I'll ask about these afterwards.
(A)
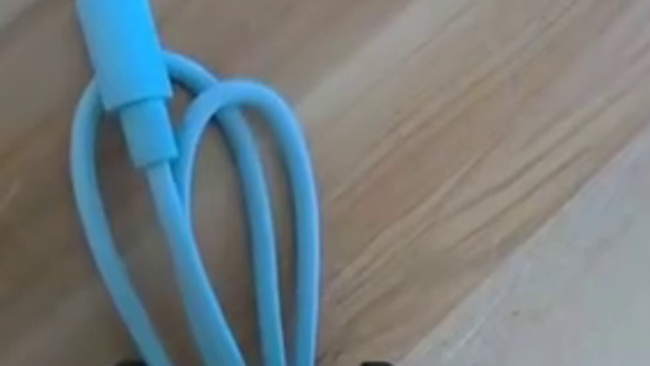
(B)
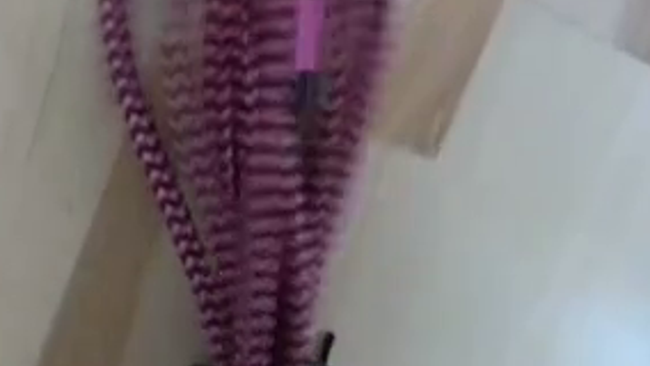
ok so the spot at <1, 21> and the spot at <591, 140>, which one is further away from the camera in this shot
That would be the spot at <591, 140>.
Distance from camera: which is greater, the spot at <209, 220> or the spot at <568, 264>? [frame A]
That would be the spot at <568, 264>.
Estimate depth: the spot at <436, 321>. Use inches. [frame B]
About 3.5 inches from the camera.
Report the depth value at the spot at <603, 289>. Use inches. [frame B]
Depth: 3.8 inches.
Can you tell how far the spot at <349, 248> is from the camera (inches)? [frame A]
Maybe 4.4 inches.
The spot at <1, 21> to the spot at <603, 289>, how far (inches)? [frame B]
Roughly 3.0 inches.
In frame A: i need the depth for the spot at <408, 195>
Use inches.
Around 4.5 inches.
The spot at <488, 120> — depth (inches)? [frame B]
The depth is 3.5 inches.
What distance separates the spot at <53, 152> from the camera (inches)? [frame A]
3.6 inches or so.
